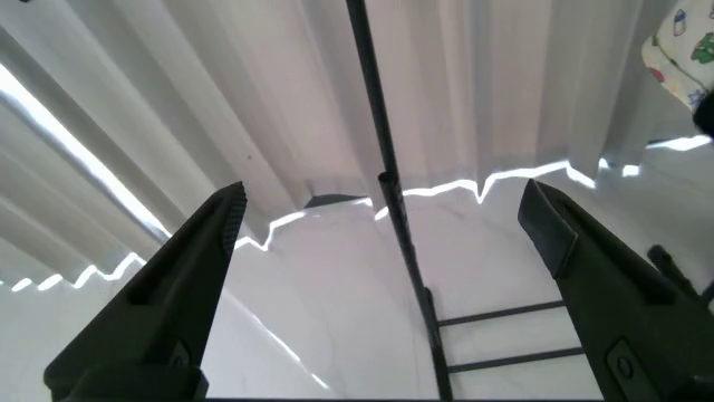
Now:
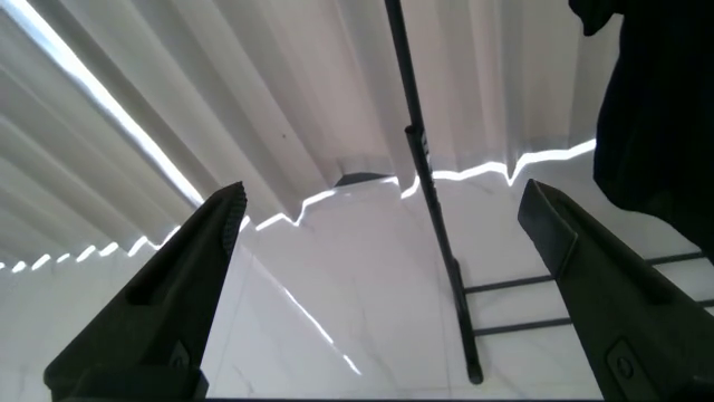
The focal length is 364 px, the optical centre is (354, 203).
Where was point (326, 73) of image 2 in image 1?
[293, 94]
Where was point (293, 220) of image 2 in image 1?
[261, 244]
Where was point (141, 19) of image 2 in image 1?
[83, 35]
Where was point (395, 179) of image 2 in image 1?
[368, 200]
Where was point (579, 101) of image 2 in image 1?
[549, 125]
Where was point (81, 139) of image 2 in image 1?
[17, 161]
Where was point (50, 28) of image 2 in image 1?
out of view
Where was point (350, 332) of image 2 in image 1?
[321, 369]
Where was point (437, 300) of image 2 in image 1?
[411, 333]
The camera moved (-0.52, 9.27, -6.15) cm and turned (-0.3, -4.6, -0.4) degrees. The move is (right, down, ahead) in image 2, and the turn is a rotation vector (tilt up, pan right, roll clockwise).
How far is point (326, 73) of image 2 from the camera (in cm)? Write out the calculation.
Same point in image 1: (293, 94)
Lens distortion: small
With the camera's turn undone = (293, 94) rotated by (0.3, 4.6, 0.4) degrees = (323, 93)
Disparity in y = 93 - 73 = 20 px
Pixels from centre = 93 - 203 = -110 px
Depth = (focal length · move down - pixels from centre · move ahead) / disparity = (364 · 9.27 - (-110) · (-6.15)) / 20 = (3374.28 - 676.5) / 20 = 2697.78 / 20 = 134.9 cm
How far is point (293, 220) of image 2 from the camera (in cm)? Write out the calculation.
Same point in image 1: (261, 244)
Lens distortion: small
With the camera's turn undone = (261, 244) rotated by (0.3, 4.6, 0.4) degrees = (291, 241)
Disparity in y = 241 - 220 = 21 px
Pixels from centre = 241 - 203 = 38 px
Depth = (focal length · move down - pixels from centre · move ahead) / disparity = (364 · 9.27 - 38 · (-6.15)) / 21 = (3374.28 - (-233.7)) / 21 = 3607.98 / 21 = 171.8 cm
